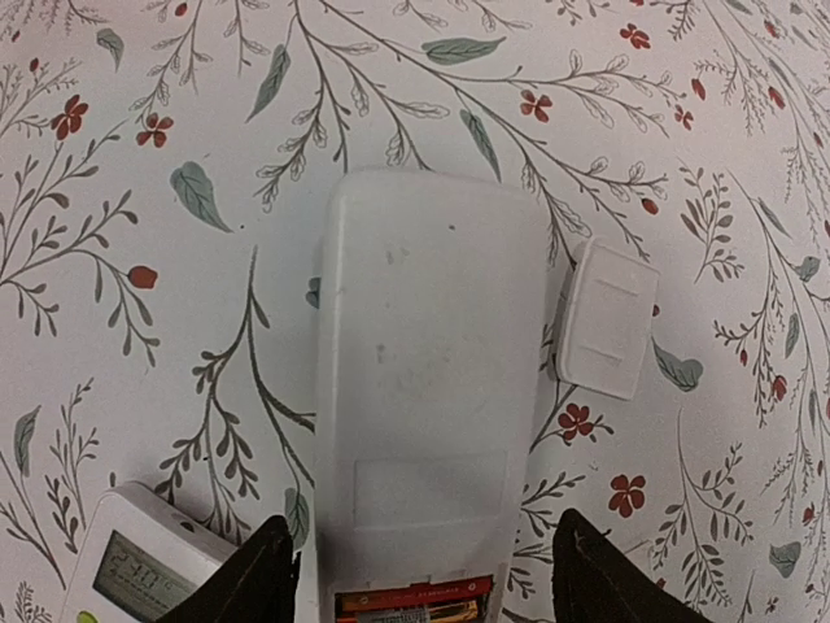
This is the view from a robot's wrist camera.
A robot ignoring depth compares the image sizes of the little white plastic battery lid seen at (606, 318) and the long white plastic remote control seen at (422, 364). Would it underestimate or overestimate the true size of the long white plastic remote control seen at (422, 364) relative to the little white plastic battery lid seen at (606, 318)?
Overestimate.
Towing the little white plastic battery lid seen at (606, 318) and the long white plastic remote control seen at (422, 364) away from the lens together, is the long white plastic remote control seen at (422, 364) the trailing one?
Yes.
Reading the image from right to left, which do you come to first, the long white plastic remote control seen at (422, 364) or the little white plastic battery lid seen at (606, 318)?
The little white plastic battery lid.
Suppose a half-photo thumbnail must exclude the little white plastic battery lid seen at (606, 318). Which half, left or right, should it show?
Left.
